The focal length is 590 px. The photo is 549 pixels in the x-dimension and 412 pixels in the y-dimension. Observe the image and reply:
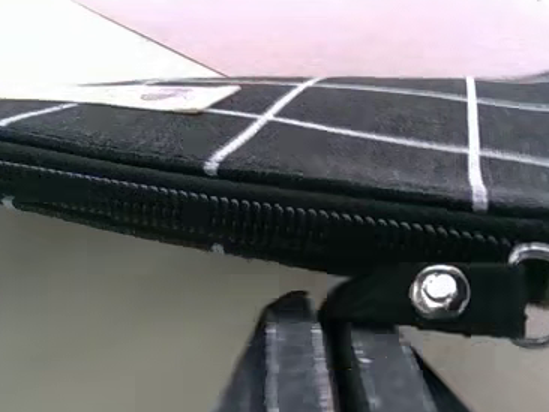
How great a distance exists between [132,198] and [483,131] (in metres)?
0.071

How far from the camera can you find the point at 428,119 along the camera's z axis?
127 millimetres

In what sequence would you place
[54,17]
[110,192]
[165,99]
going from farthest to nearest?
[54,17], [165,99], [110,192]

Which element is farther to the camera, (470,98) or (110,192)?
(470,98)

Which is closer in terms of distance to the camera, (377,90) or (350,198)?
(350,198)

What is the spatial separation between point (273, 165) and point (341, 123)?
3.2 cm

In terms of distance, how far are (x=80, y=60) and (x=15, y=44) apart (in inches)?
1.53

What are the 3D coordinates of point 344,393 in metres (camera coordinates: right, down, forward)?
(0.008, 0.023, 0.070)

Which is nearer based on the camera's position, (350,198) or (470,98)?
(350,198)

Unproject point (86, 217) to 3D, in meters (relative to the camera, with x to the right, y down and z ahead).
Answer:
(-0.032, 0.002, 0.101)

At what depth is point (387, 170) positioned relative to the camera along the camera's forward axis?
0.096m

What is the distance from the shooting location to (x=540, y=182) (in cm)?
9.4

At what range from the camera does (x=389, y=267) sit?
0.272 ft

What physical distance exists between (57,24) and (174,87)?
0.504 ft

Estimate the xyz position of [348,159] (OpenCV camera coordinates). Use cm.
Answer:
(1.2, -0.8, 10.0)

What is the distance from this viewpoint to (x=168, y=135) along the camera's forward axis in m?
0.111

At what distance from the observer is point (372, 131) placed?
11.8 centimetres

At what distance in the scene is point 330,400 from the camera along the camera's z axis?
0.065 metres

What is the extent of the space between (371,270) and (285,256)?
0.044 feet

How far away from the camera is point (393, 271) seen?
8.1cm

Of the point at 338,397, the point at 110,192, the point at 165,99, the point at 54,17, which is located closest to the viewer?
the point at 338,397

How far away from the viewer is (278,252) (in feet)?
0.297

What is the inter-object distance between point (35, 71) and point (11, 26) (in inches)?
1.62
